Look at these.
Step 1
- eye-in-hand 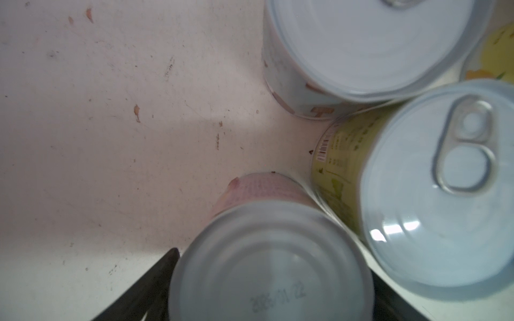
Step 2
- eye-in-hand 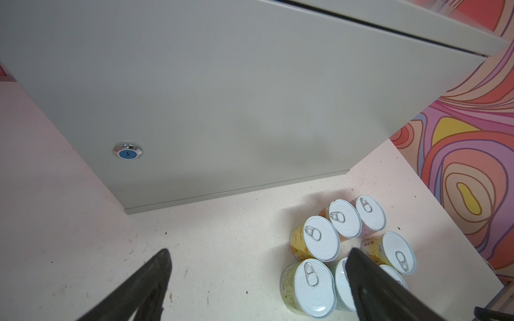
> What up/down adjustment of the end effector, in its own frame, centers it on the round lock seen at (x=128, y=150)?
Approximately 0.6 centimeters up.
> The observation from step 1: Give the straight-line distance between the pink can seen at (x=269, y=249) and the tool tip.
I estimate 3.7 centimeters.
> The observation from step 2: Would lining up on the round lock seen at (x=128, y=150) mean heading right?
no
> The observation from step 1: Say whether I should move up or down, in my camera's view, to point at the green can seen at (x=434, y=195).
The gripper should go up.
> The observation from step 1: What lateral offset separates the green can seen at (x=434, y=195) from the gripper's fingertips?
Close to 6.4 centimeters to the right.
